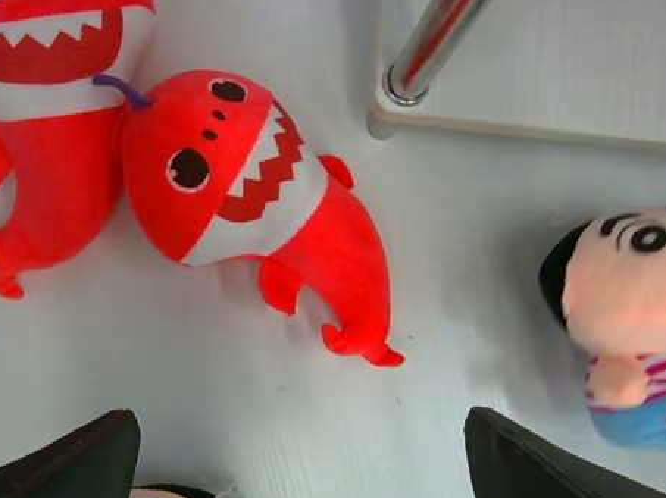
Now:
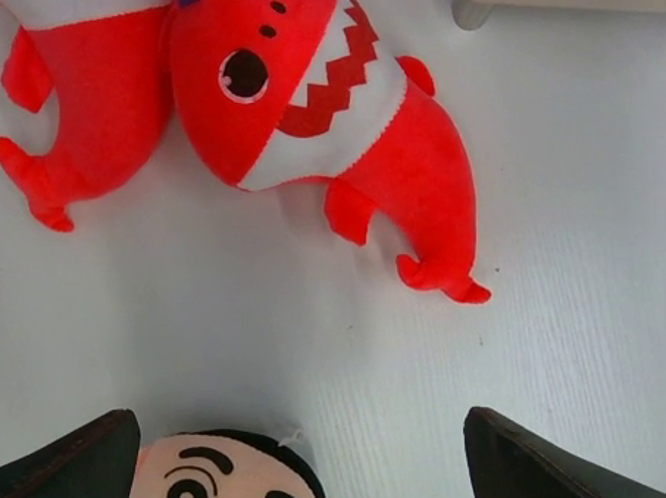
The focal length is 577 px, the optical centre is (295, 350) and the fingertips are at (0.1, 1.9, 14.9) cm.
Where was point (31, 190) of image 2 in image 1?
out of view
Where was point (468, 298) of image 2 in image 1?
[384, 362]
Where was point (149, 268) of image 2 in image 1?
[94, 332]
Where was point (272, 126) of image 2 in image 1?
[212, 212]
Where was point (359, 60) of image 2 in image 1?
[287, 160]
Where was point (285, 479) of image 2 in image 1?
out of view
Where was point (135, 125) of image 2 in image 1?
[87, 206]
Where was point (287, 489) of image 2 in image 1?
out of view
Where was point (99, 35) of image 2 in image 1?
[58, 129]
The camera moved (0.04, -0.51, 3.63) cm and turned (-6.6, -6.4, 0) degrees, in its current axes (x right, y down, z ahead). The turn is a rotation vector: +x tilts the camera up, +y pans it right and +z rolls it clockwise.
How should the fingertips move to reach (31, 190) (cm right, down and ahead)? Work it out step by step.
Same point in image 1: out of view, so can't triangulate
Depth by eye ≈ 33.6 cm
Right of the camera ≈ -15.5 cm
Down from the camera ≈ -9.4 cm
From the fingertips = (right, down, depth) − fingertips = (-15.5, -9.4, 33.6) − (0.1, 1.9, 14.9) = (-15.6, -11.3, 18.7) cm
Would the fingertips close on that exact spot? no
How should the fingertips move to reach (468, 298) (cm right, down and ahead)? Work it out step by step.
Same point in image 1: (384, 362)
Lens distortion: small
Without the rotation = (384, 362) rotated by (6.6, 6.4, 0) degrees = (452, 295)
Parallax in x = 452 − 468 = -16 px
Pixels from centre = 452 − 295 = 157 px
Depth = (focal length × move right − pixels from centre × move ahead) ÷ parallax = (577 × 0.04 − 157 × 3.63) ÷ (-16) = (23.08 − 569.91) ÷ (-16) = -546.83 ÷ (-16) = 34.2 cm
Right of the camera = (x − centre x) × depth ÷ focal length = (468 − 295) × 34.2 ÷ 577 = 10.3 cm
Down from the camera = (y − centre y) × depth ÷ focal length = (298 − 350) × 34.2 ÷ 577 = -3.1 cm
From the fingertips = (right, down, depth) − fingertips = (10.3, -3.1, 34.2) − (0.1, 1.9, 14.9) = (10.2, -5.0, 19.3) cm
Would the fingertips close on that exact spot? no
